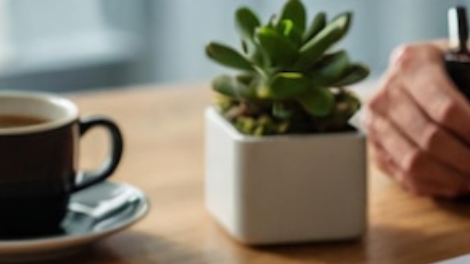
How far does the camera sit from the white ceramic planter at (285, 184)?
roughly 1016mm

Give me the depth of pixel (261, 116).
roughly 1020mm

From where this photo was taken, how far away is pixel (292, 103)?
roughly 1009mm

What depth would a depth sensor at the camera report for pixel (296, 211)?
roughly 1023mm

Could you tell me how far apart the white ceramic planter at (285, 184) and pixel (284, 82) really are?
roughly 50mm

Can you estimate how far pixel (292, 103) is from pixel (296, 211)?
roughly 50mm

Work out how far pixel (284, 82) is from the camera's viewpoint.
roughly 993mm

